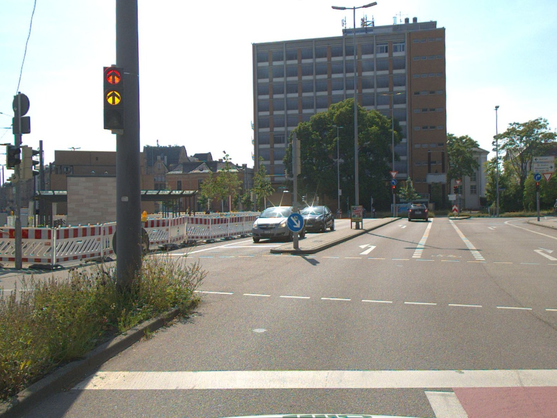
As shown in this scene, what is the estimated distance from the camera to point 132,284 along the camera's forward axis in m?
7.39

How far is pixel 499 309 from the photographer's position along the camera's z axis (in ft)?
27.2

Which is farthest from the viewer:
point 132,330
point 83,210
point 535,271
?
point 83,210

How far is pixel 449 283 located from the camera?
11.1 m

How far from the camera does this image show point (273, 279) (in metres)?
11.7

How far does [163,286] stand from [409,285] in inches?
205

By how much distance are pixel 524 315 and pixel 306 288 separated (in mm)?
3896

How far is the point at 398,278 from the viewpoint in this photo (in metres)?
11.8

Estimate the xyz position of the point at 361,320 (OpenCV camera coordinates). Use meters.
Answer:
(1.12, 1.44, 7.55)

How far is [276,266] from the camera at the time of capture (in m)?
14.1

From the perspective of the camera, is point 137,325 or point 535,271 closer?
point 137,325

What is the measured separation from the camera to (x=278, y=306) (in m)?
8.58

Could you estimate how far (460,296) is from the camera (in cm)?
951

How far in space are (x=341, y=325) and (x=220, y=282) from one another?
4539 millimetres

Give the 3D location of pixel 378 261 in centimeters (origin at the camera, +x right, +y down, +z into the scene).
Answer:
(270, 136, 1503)

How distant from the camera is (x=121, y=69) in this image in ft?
25.0

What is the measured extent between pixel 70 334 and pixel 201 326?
2.27 meters

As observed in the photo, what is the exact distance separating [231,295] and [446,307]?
353cm

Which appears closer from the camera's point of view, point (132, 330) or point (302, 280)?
point (132, 330)

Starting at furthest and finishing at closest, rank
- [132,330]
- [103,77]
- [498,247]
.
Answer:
[498,247], [103,77], [132,330]

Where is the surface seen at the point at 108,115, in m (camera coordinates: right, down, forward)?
(-2.27, -1.18, 7.59)

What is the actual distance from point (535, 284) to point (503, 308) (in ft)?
9.67

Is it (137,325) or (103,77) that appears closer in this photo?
(137,325)
